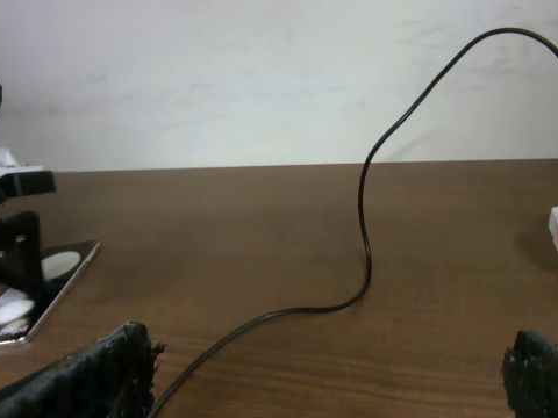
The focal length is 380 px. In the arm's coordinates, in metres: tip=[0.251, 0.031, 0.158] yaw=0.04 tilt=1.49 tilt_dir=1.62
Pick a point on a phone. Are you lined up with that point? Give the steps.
Phone: at (2, 329)
Spot straight below the gripper: below the image
Gap right in the image ≈ -0.342 m
Gap up in the image ≈ 0.192 m
Image right, in the arm's axes = (cos(yaw), sin(yaw)) = (cos(0.04), sin(0.04)) = (0.999, 0.040)
Image up, in the arm's axes = (-sin(yaw), cos(yaw)) = (-0.040, 0.999)
Move = gap right × image right + gap up × image up = -0.342 × (0.999, 0.040) + 0.192 × (-0.040, 0.999) = (-0.349, 0.178) m
Target = tip + move = (0.251, 0.031) + (-0.349, 0.178) = (-0.098, 0.209) m
Length of the move = √((-0.349)² + 0.178²) = 0.392 m
Lined up (within 0.02 m)? 0.392 ≥ 0.02, so no
